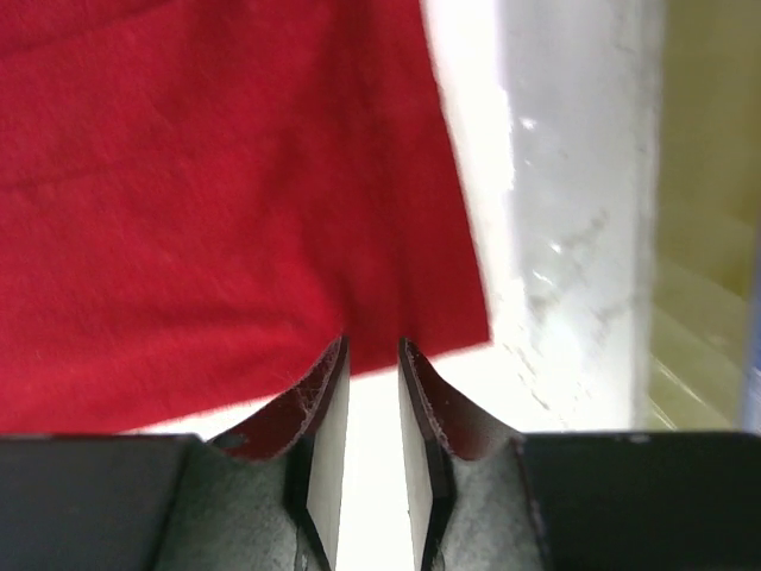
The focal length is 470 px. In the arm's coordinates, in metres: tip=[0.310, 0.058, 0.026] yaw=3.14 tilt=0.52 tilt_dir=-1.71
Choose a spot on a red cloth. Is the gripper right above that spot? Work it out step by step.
Red cloth: pixel (231, 190)
Where the gripper would land: (369, 333)
Offset right in the picture ≈ -0.041 m
Offset up in the picture ≈ 0.050 m
Picture right, in the arm's axes = (cos(yaw), sin(yaw)) = (cos(3.14), sin(3.14)) = (-1.000, 0.002)
Picture up, in the arm's axes = (-sin(yaw), cos(yaw)) = (-0.002, -1.000)
Move = offset right × picture right + offset up × picture up = -0.041 × (-1.000, 0.002) + 0.050 × (-0.002, -1.000) = (0.041, -0.050) m
Target = tip + move = (0.310, 0.058) + (0.041, -0.050) = (0.351, 0.008) m
Length of the move = √(0.041² + (-0.050)²) = 0.065 m
Lined up (within 0.02 m)? 0.065 ≥ 0.02, so no
